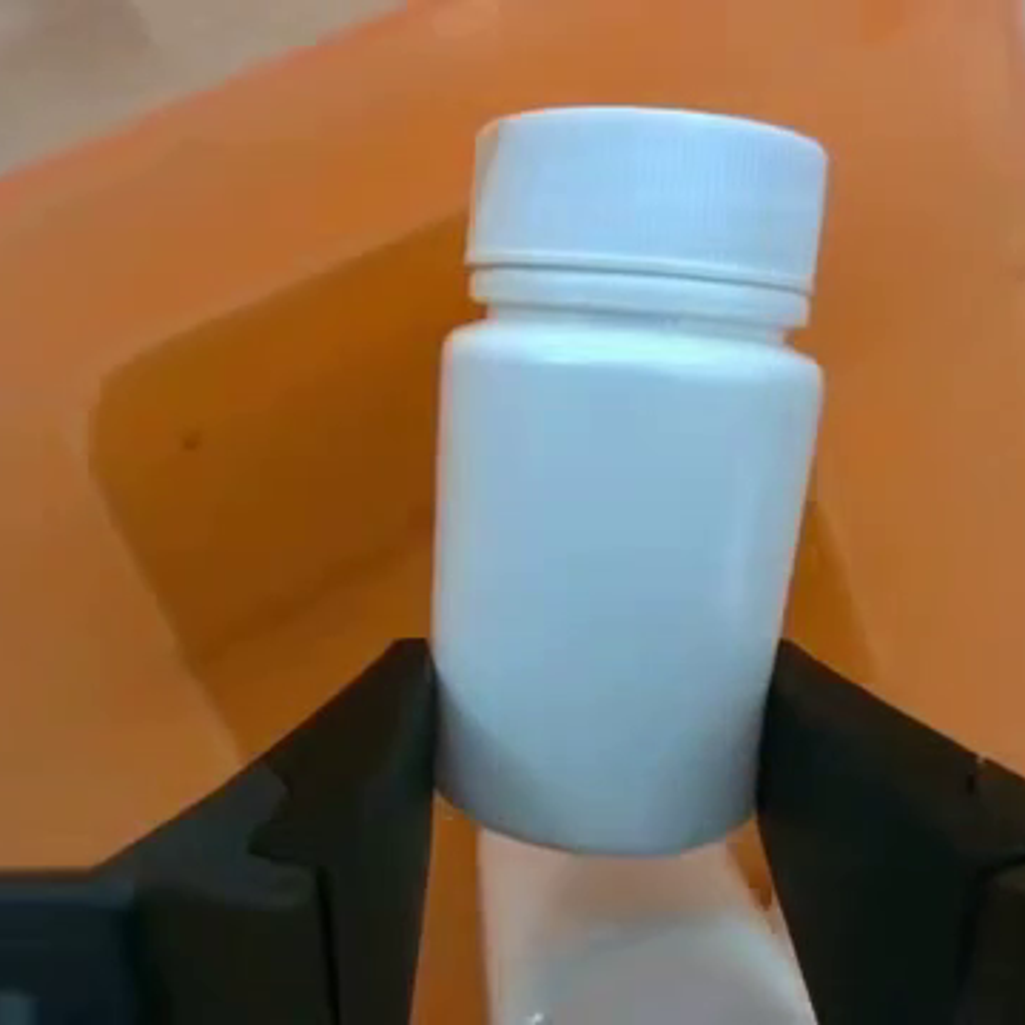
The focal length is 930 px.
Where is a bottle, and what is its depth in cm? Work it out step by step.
Pixel: (627, 385)
Opposite edges: (585, 849), (659, 113)
Size in pixels = √((659 − 585)² + (849 − 113)²) = 740 px
Physical size ≈ 7.2 cm
Distance = focal length × physical size ÷ size in pixels = 930 × 7.2 ÷ 740 = 9.0 cm
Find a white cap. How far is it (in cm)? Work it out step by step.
Pixel: (627, 189)
Opposite edges: (477, 179), (820, 209)
Size in pixels = √((820 − 477)² + (209 − 179)²) = 344 px
Physical size ≈ 3.4 cm
Distance = focal length × physical size ÷ size in pixels = 930 × 3.4 ÷ 344 = 9.2 cm
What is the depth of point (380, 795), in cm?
7.4
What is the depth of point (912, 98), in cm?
15.2
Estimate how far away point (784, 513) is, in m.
0.09
